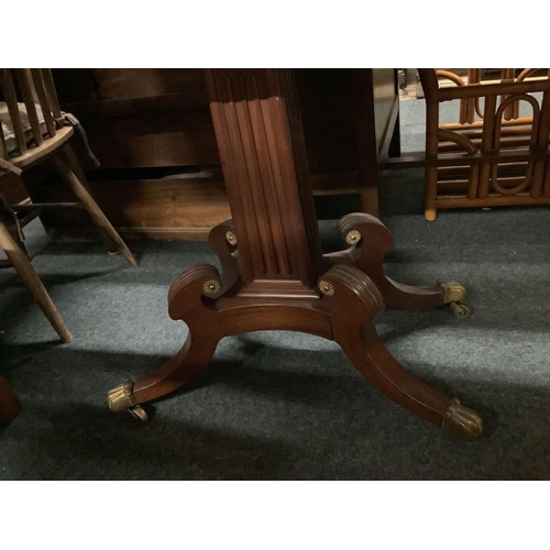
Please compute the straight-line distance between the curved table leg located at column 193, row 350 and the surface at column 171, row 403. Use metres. 0.14
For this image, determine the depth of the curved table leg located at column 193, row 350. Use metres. 1.42
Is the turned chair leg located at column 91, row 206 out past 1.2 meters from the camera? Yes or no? yes
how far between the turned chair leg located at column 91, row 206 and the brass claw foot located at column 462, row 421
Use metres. 1.08
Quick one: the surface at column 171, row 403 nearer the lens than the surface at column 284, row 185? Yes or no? no
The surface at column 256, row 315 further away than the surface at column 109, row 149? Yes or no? no
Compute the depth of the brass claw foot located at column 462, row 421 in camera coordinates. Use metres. 1.28
